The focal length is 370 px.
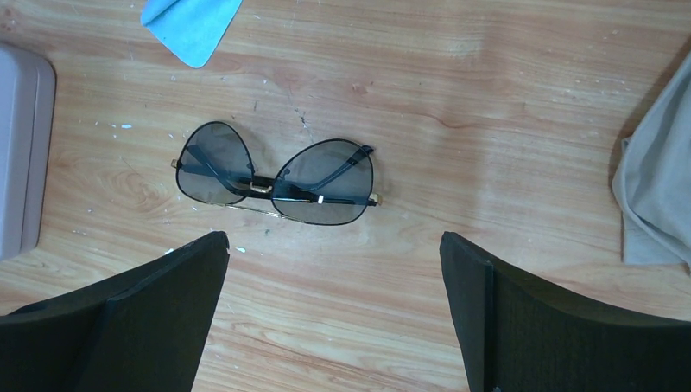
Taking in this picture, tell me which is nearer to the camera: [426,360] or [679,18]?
[679,18]

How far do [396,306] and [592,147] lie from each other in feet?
0.508

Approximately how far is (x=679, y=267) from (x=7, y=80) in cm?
44.4

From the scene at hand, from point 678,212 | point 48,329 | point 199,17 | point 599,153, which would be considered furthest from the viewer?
point 199,17

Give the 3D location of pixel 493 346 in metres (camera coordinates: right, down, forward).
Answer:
(0.038, 0.039, 0.096)

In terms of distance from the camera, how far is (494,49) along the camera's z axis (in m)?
0.211

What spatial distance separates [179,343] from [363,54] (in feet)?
0.612

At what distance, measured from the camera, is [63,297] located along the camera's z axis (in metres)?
0.083

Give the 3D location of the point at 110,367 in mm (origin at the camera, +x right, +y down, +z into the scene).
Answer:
(-49, 35, 77)

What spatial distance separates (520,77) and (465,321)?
155 millimetres

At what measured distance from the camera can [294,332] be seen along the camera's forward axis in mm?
275

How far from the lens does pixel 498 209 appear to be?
22.7cm

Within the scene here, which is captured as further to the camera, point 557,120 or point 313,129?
point 313,129

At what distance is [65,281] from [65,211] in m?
0.063

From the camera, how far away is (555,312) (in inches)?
2.75

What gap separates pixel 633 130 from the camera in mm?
204

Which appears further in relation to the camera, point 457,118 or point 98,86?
point 98,86

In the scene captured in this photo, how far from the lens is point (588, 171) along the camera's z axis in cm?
21.3

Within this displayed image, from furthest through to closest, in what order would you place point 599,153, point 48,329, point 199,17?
point 199,17, point 599,153, point 48,329

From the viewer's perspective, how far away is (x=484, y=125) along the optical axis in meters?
0.220

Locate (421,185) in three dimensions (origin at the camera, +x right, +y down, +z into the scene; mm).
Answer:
(48, -7, 235)

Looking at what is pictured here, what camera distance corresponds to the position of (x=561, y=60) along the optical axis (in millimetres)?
205

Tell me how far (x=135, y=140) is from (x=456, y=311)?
0.256 meters
